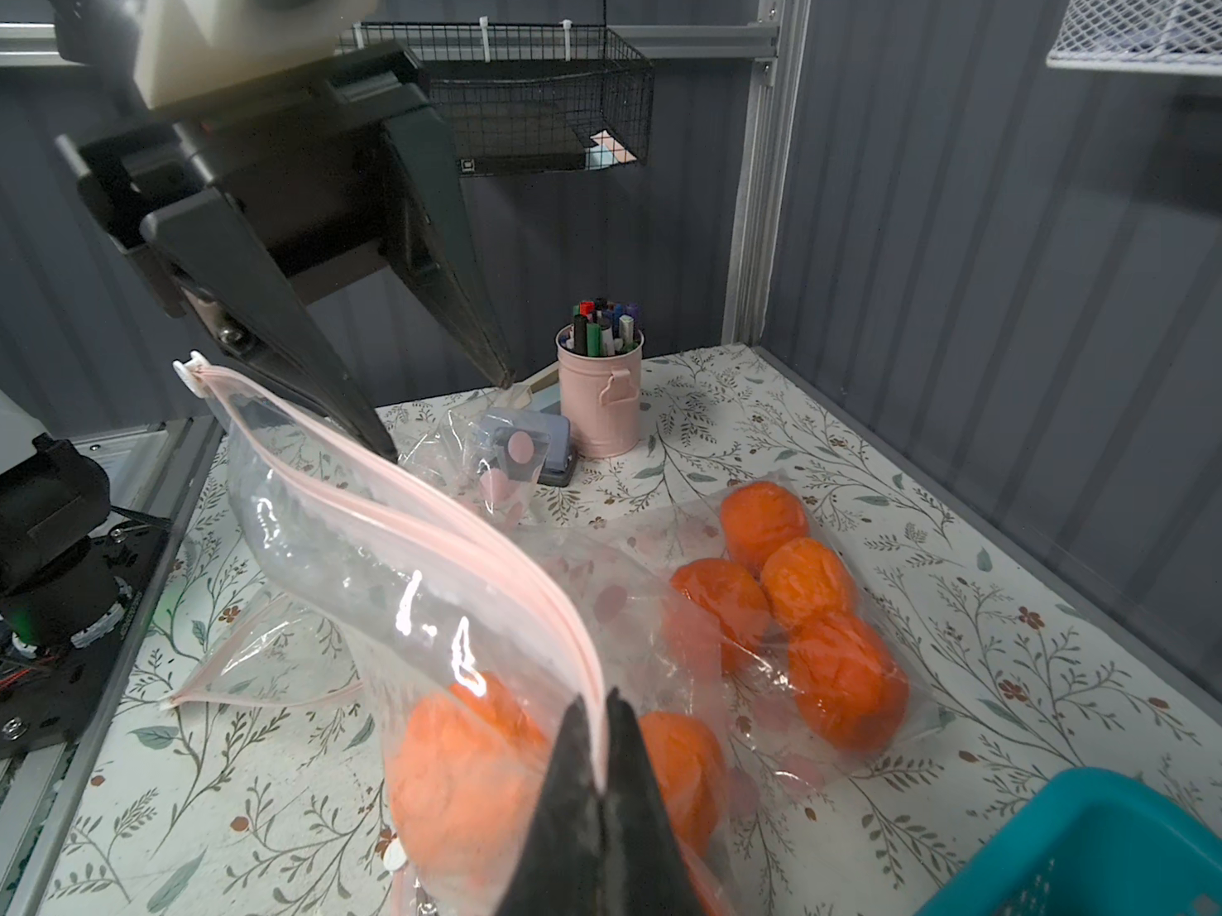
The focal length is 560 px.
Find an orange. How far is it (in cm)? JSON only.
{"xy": [764, 520], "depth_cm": 44.9}
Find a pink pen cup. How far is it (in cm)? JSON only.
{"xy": [599, 382], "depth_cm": 57.7}
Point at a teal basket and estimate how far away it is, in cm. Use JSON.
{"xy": [1101, 851], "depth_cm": 24.9}
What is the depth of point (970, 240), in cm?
53.2
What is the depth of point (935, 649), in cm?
42.0
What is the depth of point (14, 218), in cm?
55.6
